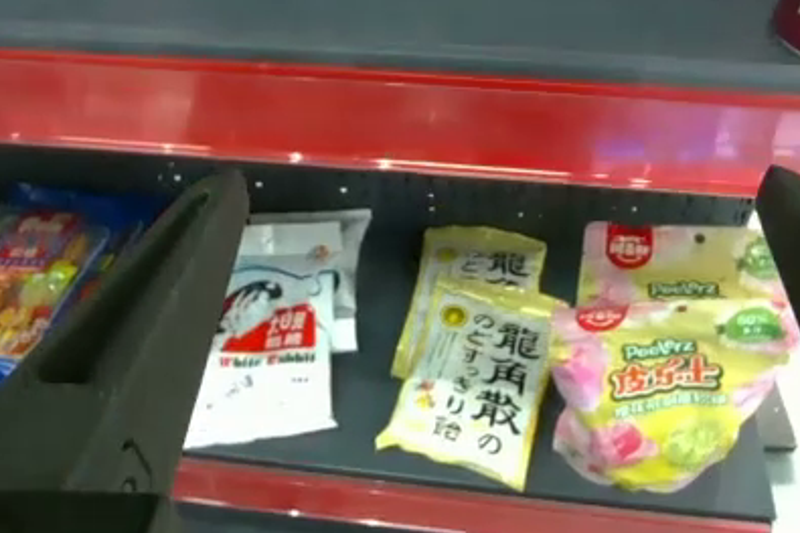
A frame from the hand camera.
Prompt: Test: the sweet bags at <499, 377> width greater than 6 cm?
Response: yes

